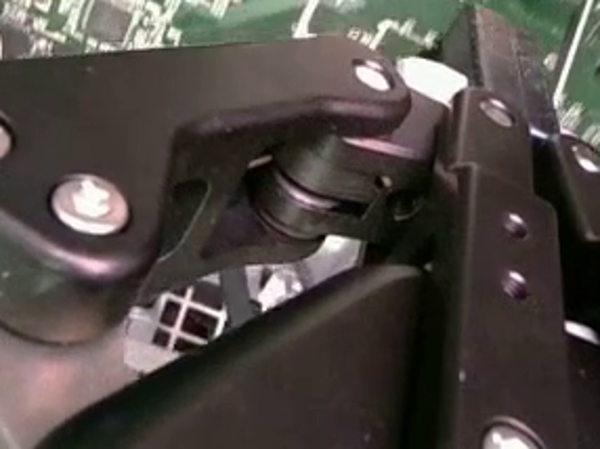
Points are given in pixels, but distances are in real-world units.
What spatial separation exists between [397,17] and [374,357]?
15.5 centimetres

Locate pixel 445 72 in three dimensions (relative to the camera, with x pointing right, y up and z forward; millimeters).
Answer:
(26, 27, 143)

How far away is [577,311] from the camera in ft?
0.340

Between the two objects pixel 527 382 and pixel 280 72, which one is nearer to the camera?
pixel 527 382

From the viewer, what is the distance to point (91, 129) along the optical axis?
85mm

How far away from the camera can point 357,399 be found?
76 mm

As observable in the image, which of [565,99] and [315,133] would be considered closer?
[315,133]

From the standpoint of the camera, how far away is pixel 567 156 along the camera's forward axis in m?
0.124

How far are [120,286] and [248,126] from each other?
1.19 inches

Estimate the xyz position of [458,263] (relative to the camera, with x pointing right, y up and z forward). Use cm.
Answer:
(1.6, -0.4, 8.6)

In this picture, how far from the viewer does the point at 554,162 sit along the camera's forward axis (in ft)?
0.403

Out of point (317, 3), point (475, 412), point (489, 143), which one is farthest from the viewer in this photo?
point (317, 3)

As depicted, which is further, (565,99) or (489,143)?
(565,99)

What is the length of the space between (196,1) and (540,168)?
0.130 metres

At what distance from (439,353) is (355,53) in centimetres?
6.0

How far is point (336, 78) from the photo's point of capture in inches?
4.44

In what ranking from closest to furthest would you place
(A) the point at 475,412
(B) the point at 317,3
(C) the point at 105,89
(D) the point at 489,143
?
(A) the point at 475,412 < (C) the point at 105,89 < (D) the point at 489,143 < (B) the point at 317,3

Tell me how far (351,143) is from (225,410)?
1.96 inches

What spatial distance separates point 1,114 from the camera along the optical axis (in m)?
0.082

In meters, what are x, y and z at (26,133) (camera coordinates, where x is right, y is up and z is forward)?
(-0.025, 0.009, 0.081)

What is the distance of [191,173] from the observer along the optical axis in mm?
97

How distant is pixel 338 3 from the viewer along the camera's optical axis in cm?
21.9

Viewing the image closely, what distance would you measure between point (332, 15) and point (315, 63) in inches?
4.44
